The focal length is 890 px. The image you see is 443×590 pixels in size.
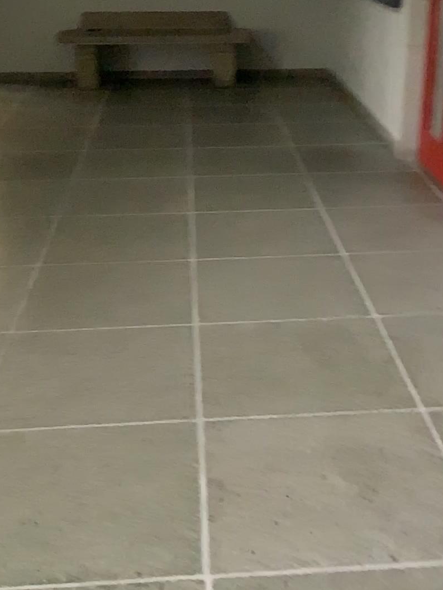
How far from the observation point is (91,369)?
3029mm

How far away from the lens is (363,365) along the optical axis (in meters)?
3.01

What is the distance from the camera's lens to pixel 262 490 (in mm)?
2392

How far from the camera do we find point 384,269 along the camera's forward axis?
3.78 m

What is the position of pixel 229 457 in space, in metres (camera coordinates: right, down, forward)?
(0.02, 0.46, 2.54)

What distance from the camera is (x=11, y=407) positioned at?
282 centimetres

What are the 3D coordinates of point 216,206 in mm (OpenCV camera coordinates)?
(-25, -465, 4624)

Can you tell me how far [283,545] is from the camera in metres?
2.19

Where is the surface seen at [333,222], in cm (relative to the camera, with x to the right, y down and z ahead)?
(56, -36, 435)

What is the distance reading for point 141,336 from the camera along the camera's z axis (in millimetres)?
3248

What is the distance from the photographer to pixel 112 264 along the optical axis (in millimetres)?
3878

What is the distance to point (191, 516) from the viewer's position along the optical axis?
231 cm
